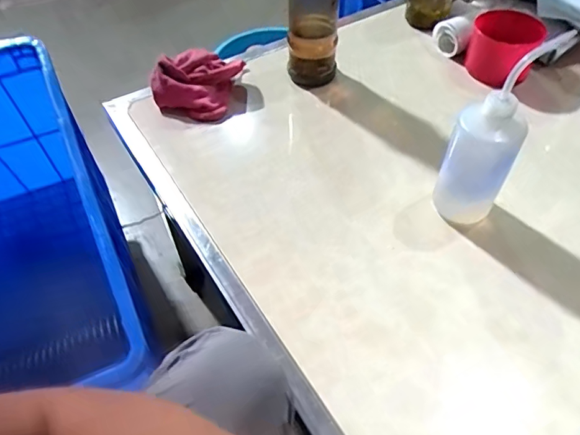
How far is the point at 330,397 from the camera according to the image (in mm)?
460

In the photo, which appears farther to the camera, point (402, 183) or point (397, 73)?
point (397, 73)

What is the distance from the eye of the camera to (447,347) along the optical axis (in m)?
0.477

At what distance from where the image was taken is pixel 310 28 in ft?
2.327

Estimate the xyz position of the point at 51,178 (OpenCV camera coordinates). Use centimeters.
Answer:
(-54.2, -8.8, 107.5)

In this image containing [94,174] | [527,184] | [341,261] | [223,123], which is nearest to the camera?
[341,261]

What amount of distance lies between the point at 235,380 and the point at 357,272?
8.05 inches

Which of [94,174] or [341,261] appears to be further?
[94,174]

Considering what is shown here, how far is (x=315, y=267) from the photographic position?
0.544 metres

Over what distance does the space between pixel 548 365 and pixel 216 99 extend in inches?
21.54

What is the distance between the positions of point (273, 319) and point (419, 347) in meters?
0.153

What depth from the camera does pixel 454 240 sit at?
57.1cm

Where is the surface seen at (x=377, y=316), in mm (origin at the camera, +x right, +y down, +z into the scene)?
(92, 105, 501)

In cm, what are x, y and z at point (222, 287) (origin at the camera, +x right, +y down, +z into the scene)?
(-7.6, 7.8, 53.1)

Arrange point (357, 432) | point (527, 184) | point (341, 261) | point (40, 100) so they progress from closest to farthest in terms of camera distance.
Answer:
point (357, 432)
point (341, 261)
point (527, 184)
point (40, 100)

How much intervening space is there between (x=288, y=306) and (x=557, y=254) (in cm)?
32.1

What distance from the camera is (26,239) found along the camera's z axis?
1134mm

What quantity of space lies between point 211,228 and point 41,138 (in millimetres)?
610

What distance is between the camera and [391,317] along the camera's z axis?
1.639 ft

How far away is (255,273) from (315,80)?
1.178 feet

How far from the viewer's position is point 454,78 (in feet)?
2.499

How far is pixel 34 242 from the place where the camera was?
1.143m

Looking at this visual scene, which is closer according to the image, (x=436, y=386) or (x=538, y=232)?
(x=436, y=386)
